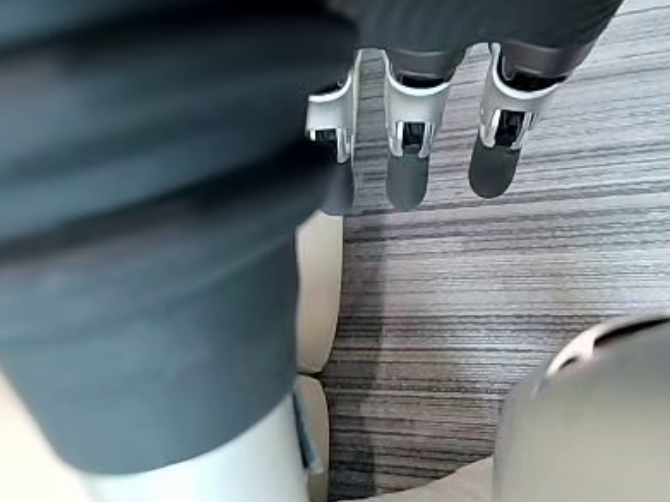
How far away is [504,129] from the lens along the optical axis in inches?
5.91

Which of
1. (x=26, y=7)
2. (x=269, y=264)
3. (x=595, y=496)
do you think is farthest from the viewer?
(x=595, y=496)

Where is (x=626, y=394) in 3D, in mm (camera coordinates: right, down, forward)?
(47, 23, 81)

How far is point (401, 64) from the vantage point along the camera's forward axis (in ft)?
0.428

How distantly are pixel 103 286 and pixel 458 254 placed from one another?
1.813 ft

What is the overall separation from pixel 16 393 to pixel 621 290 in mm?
541

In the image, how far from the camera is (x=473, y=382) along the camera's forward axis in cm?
53.7

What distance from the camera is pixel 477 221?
57.6 centimetres

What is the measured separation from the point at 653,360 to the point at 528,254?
490 millimetres

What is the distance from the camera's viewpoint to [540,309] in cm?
52.5

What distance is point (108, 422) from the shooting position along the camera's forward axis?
0.059 m

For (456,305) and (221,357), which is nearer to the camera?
(221,357)

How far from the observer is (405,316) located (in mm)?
587

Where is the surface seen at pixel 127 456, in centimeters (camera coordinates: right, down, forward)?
(-2.4, 2.4, 6.1)

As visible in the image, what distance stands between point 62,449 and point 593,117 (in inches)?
23.70

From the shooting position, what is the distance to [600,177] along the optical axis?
529 millimetres

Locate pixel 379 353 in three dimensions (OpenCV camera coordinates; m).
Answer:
(0.052, 0.117, 0.588)

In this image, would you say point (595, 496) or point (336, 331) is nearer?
point (595, 496)

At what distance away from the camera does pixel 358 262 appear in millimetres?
624

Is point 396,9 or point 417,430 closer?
point 396,9

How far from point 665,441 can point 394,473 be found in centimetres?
52.2

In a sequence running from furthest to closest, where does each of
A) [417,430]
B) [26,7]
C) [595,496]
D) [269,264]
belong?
1. [417,430]
2. [595,496]
3. [269,264]
4. [26,7]
